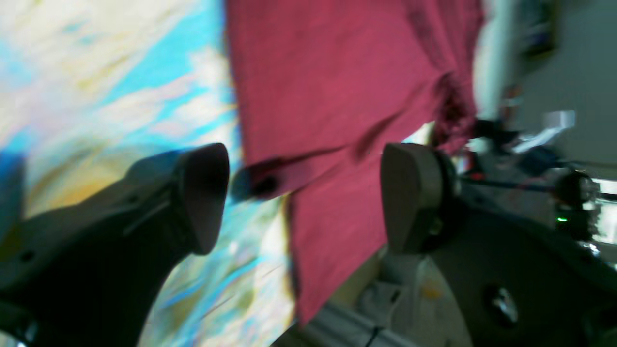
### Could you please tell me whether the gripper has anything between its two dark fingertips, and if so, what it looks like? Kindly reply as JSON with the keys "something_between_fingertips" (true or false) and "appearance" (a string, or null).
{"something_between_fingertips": true, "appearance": "dark reddish-purple fabric"}

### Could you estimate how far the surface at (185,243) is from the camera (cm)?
8.2 centimetres

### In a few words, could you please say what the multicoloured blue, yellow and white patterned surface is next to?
Next to the dark reddish-purple cloth

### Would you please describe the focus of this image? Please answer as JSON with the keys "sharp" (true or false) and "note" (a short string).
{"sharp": false, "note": "The picture is soft and blurry, with little fine detail visible."}

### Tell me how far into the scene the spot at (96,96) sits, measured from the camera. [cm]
8.9 centimetres

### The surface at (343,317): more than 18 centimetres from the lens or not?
Yes

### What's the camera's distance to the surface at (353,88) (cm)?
20.0 centimetres

